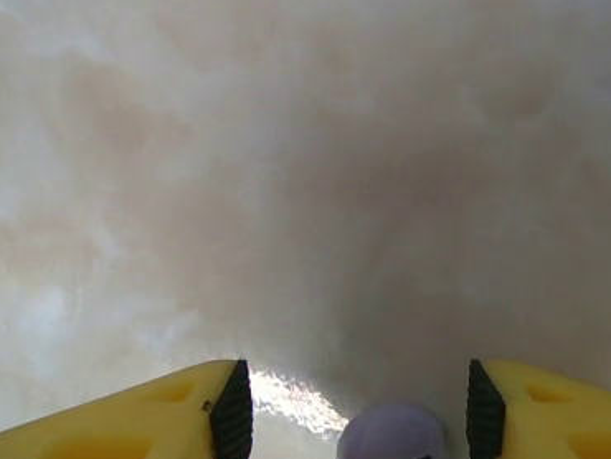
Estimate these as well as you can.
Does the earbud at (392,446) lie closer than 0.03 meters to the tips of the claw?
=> Yep
